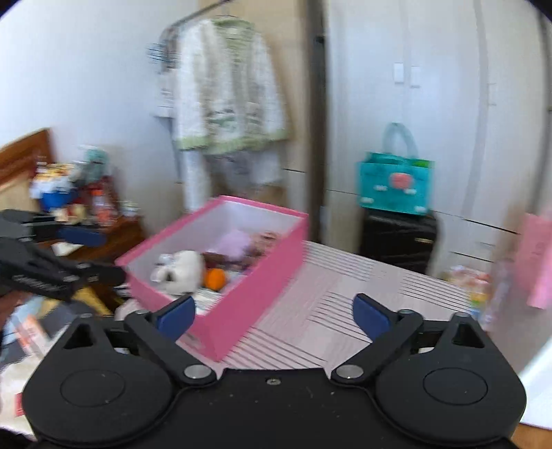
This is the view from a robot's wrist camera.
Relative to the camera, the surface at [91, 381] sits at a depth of 0.045 m.
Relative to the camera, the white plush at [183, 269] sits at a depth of 0.377 m.
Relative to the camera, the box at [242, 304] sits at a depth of 0.323 m.
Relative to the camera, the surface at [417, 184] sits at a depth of 0.824 m.
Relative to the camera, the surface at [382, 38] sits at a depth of 0.726 m.
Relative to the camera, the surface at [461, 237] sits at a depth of 0.962 m.
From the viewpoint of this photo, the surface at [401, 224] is 0.885 m away.
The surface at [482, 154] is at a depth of 0.751 m.
